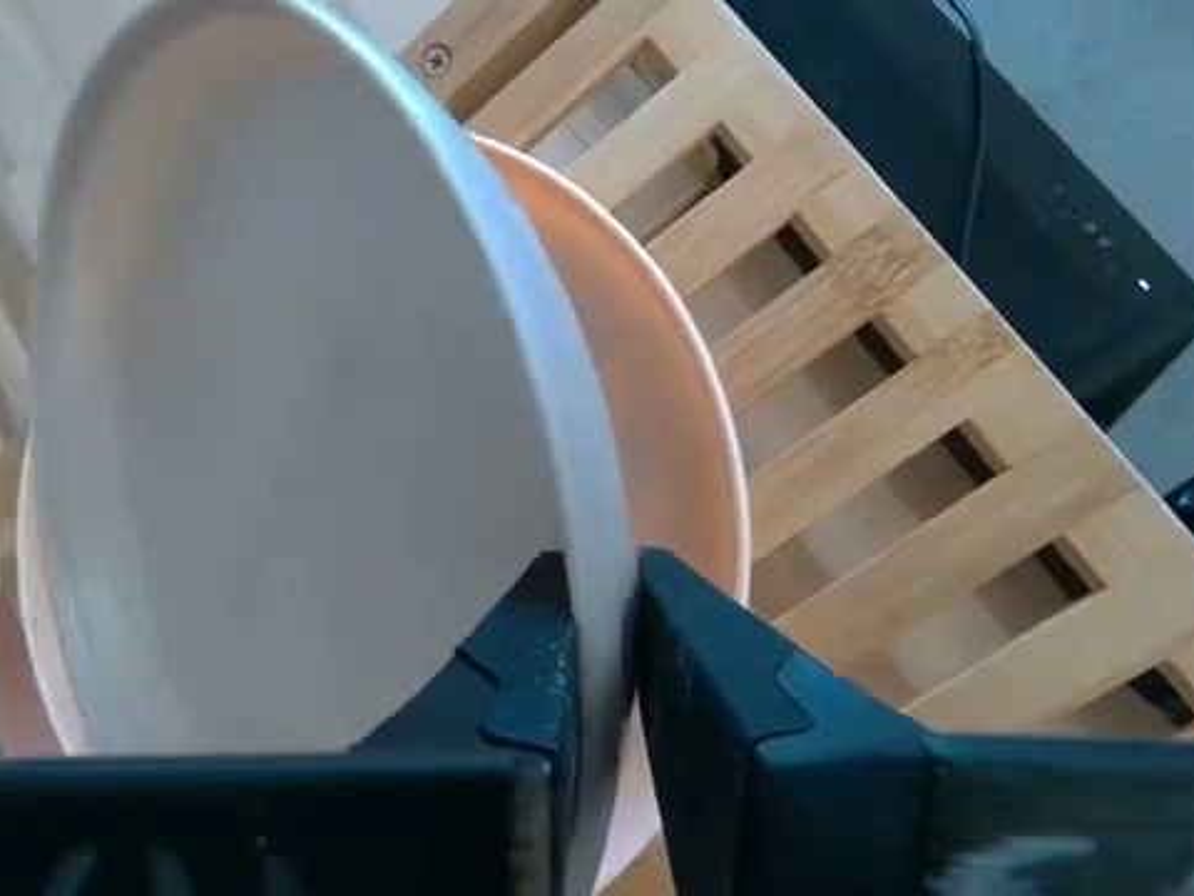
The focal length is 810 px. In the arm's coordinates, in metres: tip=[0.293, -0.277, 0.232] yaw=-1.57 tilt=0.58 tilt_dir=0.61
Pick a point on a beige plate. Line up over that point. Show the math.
Beige plate: pixel (292, 426)
Where the gripper would land: (760, 553)
Gap right in the picture ≈ -0.070 m
Gap up in the picture ≈ 0.028 m
Picture right, in the arm's axes = (cos(yaw), sin(yaw)) = (cos(-1.57), sin(-1.57)) = (0.001, -1.000)
Picture up, in the arm's axes = (-sin(yaw), cos(yaw)) = (1.000, 0.001)
Move = gap right × picture right + gap up × picture up = -0.070 × (0.001, -1.000) + 0.028 × (1.000, 0.001) = (0.028, 0.070) m
Goal = tip + move = (0.293, -0.277) + (0.028, 0.070) = (0.321, -0.207) m
Distance to move = √(0.028² + 0.070²) = 0.075 m
Lined up to begin with (within 0.02 m)? 0.075 ≥ 0.02, so no
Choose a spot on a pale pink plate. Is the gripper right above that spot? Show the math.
Pale pink plate: pixel (697, 474)
Where the gripper would land: (760, 553)
Gap right in the picture ≈ 0.004 m
Gap up in the picture ≈ 0.019 m
Picture right, in the arm's axes = (cos(yaw), sin(yaw)) = (cos(-1.57), sin(-1.57)) = (0.001, -1.000)
Picture up, in the arm's axes = (-sin(yaw), cos(yaw)) = (1.000, 0.001)
Move = gap right × picture right + gap up × picture up = 0.004 × (0.001, -1.000) + 0.019 × (1.000, 0.001) = (0.019, -0.004) m
Goal = tip + move = (0.293, -0.277) + (0.019, -0.004) = (0.312, -0.281) m
Distance to move = √(0.019² + (-0.004)²) = 0.019 m
Lined up (within 0.02 m)? 0.019 < 0.02, so yes
